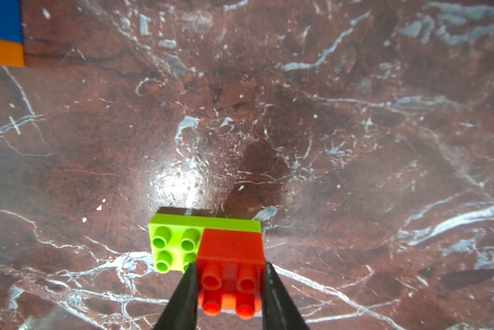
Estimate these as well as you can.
[request] Do we move right or left to line up with the lime-green brick?
[reply] Aligning the TCP with the lime-green brick requires a shift to the left.
[request] How far in front of the end effector tip, along its axis, is the lime-green brick?
[reply] The remaining forward travel before the fingers are even with the lime-green brick is 1.6cm.
[request] The lime-green brick relative to the end effector axis, up/down, as seen from the wrist camera?
[reply] Seen from the wrist camera, the lime-green brick sits off the gripper axis vertically, at 0.9cm up.
